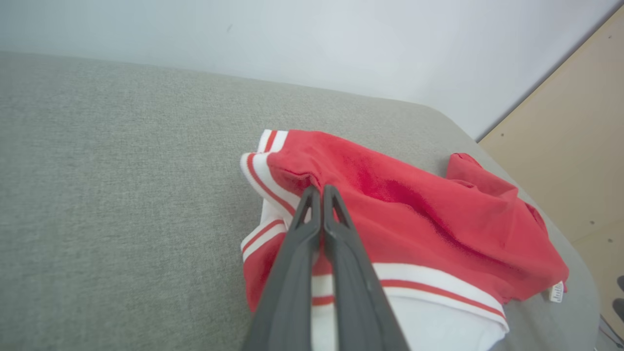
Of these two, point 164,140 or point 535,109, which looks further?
point 535,109

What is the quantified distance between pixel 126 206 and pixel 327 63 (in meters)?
0.530

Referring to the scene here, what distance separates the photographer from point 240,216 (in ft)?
0.558

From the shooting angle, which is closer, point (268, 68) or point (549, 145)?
point (268, 68)

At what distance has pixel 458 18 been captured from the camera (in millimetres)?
597

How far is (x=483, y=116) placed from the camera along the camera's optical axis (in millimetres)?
1020

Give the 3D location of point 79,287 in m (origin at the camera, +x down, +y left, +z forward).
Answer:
(0.050, 0.114, 0.109)

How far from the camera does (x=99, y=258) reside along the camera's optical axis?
0.394 feet

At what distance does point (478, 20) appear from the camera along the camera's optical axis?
0.625m

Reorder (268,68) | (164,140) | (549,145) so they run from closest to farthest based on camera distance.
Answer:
(164,140)
(268,68)
(549,145)

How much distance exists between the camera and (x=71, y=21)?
0.319 m

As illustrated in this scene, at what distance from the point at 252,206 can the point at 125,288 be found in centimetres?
8.8

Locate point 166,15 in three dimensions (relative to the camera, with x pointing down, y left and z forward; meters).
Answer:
(-0.273, 0.234, 0.366)

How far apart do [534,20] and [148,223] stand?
1115 millimetres

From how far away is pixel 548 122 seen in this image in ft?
2.878

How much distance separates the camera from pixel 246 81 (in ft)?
1.048

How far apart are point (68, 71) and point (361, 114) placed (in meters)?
0.350
